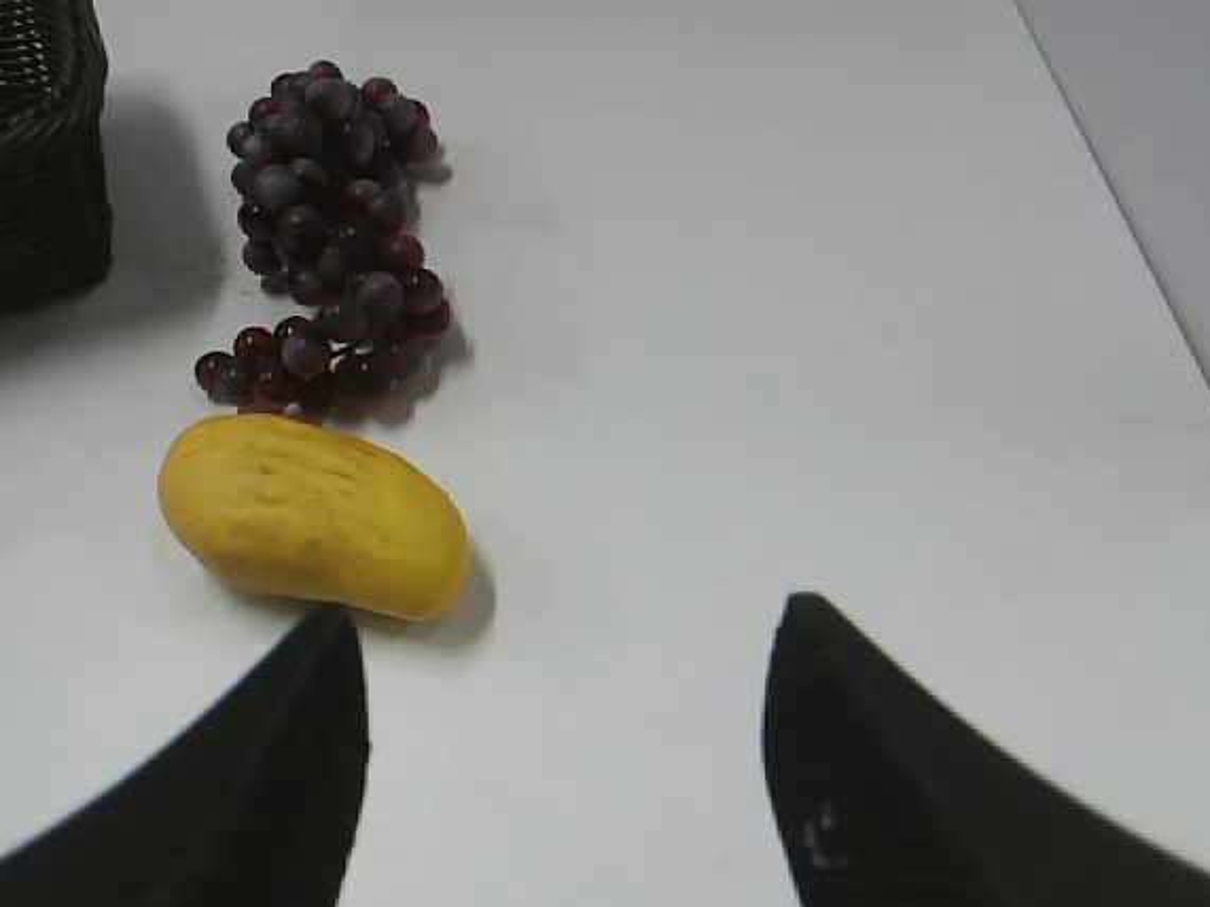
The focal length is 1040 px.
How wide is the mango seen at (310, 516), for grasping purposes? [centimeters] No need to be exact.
6cm wide.
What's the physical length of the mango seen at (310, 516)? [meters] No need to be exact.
It's about 0.11m long.
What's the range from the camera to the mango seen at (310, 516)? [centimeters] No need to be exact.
That's 33cm.
